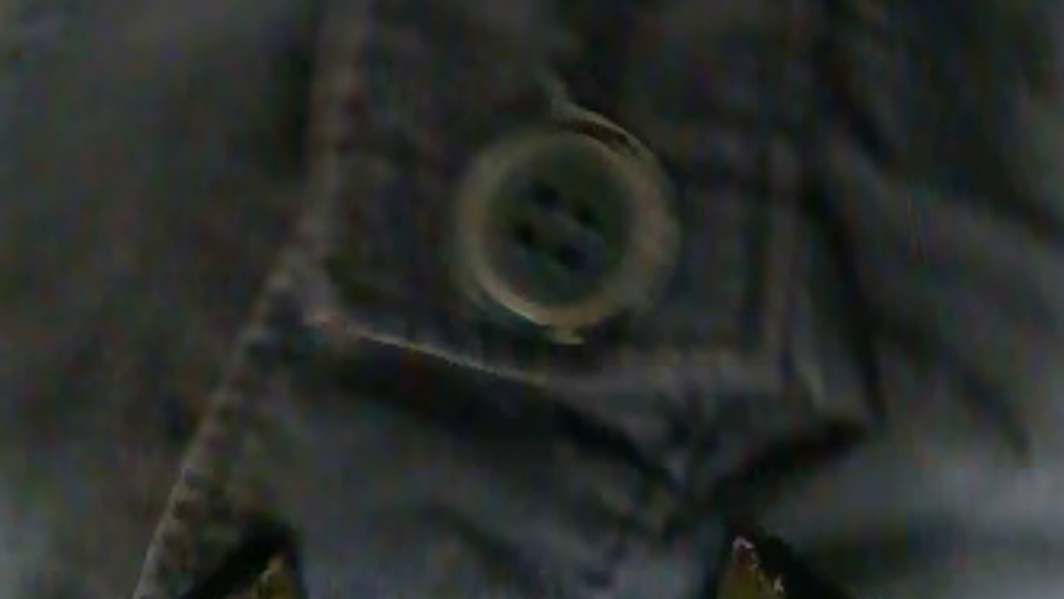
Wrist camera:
Prompt: How wide is the button at pixel column 568, row 215, for grasping purposes (millimeters)?
Response: 21

